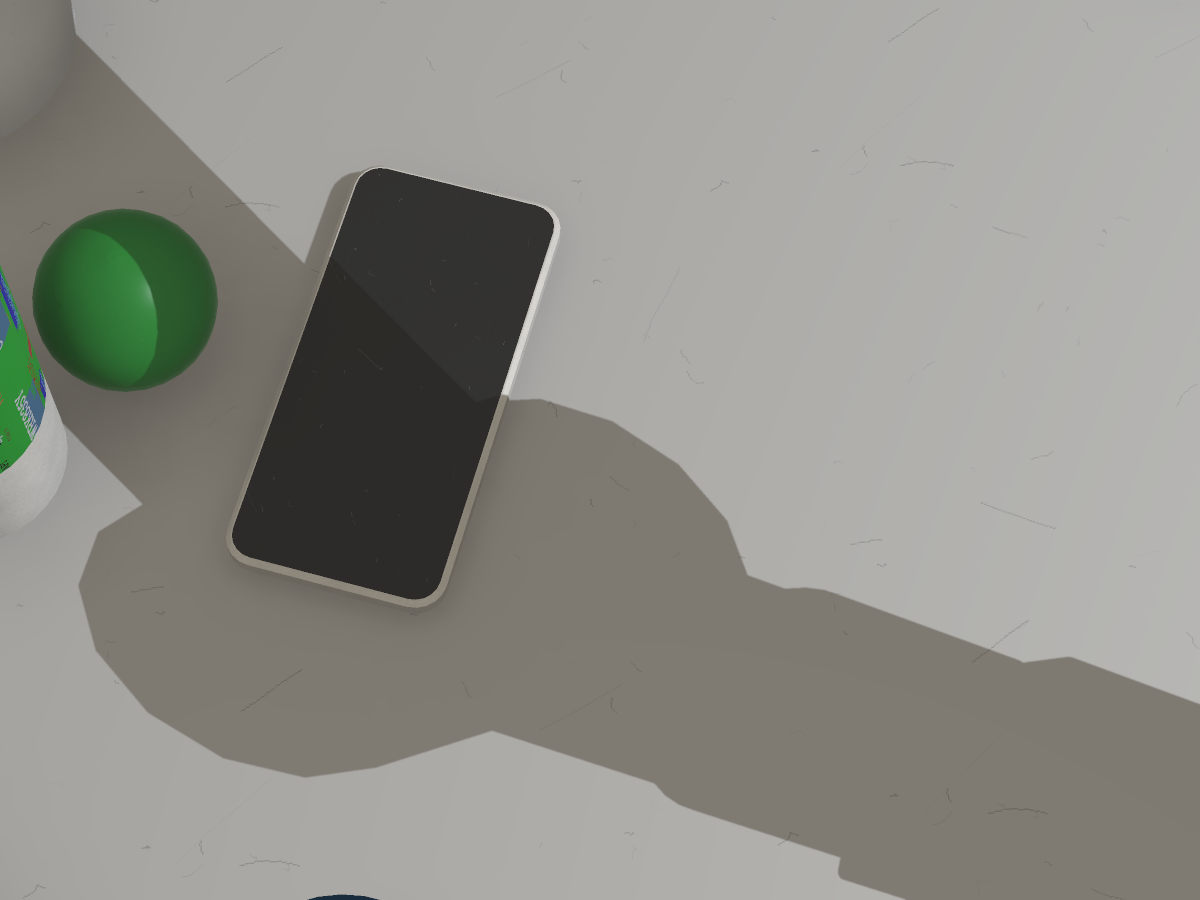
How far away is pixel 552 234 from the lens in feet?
2.972

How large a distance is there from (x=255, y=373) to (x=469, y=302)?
0.072m

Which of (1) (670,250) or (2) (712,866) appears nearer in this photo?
(2) (712,866)

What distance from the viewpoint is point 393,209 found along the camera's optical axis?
909 mm

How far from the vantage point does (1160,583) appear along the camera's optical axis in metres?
0.866

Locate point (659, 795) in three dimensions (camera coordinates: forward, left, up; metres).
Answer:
(0.837, -0.018, -0.103)

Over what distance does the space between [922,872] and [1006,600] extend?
91 mm

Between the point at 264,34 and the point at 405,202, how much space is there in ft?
0.281

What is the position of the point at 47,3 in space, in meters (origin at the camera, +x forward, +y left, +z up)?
(0.904, 0.178, 0.144)

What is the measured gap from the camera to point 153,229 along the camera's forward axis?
0.857 meters

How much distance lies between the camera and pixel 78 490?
0.877 meters

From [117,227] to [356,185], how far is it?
9.2 centimetres

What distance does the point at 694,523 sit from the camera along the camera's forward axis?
34.39 inches

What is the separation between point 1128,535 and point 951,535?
0.055 m

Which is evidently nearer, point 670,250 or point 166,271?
point 166,271

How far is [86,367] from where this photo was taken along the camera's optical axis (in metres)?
0.856

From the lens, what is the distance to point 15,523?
866 millimetres

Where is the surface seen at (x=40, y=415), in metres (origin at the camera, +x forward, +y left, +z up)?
(0.840, 0.167, 0.010)

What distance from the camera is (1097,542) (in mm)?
872
